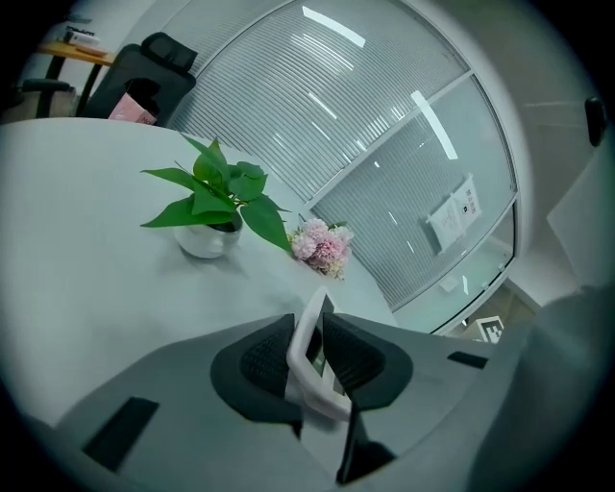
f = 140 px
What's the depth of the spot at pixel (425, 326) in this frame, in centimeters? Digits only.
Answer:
135.5
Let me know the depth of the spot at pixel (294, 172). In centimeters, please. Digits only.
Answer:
71.5
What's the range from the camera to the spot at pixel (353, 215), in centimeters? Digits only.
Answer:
80.4
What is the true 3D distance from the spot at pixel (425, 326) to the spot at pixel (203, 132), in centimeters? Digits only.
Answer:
274.8
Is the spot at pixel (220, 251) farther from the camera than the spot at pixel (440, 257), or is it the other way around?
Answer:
spot at pixel (440, 257)
